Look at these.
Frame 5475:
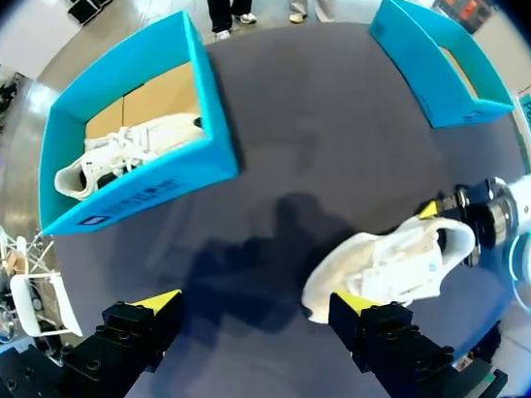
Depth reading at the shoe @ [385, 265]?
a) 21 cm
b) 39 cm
a
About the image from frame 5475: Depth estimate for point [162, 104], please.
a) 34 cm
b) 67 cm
a
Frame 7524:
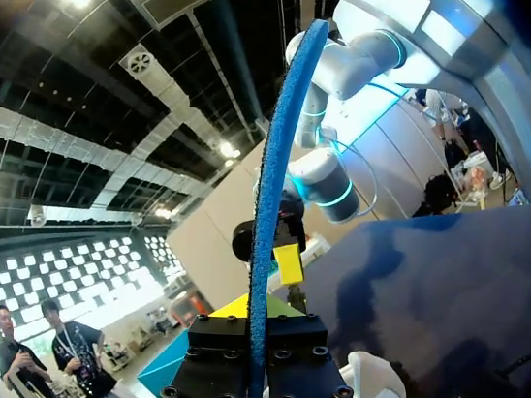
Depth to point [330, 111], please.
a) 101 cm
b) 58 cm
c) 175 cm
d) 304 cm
c
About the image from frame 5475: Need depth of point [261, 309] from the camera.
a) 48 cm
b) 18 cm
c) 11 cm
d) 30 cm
d
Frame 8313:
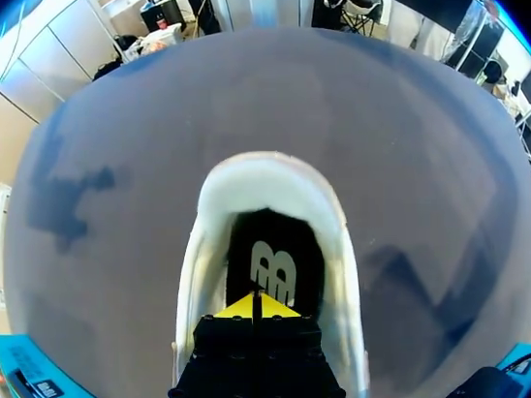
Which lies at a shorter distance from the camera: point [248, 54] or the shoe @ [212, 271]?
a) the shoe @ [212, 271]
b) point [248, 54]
a
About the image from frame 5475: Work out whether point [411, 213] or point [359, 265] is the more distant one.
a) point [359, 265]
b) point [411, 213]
b
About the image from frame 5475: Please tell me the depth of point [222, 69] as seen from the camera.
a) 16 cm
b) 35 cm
b
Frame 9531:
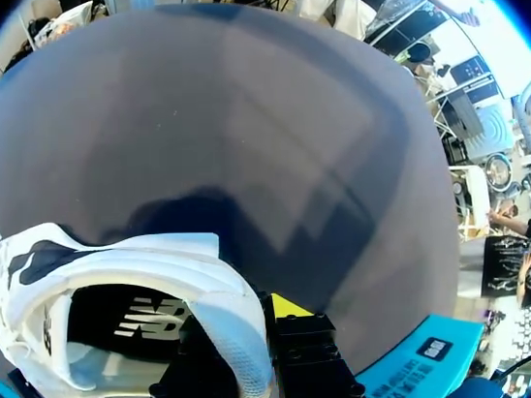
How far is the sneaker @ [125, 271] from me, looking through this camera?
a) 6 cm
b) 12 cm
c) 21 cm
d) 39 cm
a
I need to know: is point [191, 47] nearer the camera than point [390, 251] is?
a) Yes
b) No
a
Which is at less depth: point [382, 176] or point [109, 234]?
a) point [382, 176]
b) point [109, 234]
b
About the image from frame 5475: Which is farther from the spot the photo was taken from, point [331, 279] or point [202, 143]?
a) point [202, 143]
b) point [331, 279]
b
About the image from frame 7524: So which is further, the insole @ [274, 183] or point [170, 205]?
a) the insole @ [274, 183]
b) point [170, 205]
b
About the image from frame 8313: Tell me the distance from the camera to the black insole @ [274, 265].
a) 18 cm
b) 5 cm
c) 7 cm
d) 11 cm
d
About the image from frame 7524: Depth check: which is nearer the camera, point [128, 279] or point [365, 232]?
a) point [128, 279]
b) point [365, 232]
b
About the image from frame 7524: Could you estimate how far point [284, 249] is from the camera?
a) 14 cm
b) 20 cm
b
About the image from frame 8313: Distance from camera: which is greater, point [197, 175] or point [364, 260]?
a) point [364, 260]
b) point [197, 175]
b
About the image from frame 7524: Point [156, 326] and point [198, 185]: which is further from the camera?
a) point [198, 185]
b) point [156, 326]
a
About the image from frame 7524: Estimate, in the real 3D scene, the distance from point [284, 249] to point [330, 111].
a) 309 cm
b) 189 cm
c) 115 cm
b
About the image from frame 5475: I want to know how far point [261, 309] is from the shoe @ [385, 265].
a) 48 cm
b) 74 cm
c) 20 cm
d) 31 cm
c
